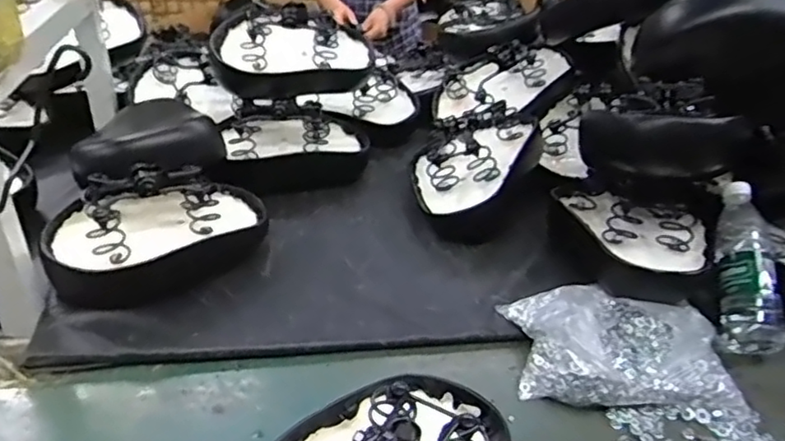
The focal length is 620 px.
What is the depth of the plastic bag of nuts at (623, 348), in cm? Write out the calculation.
Edges: (519, 384), (740, 390)
True size: about 26.5 cm
Size in the image = sqrt((740 - 519)^2 + (390 - 384)^2) = 221 px
Distance = focal length * true size / size in the image = 620 * 26.5 / 221 = 74.3 cm
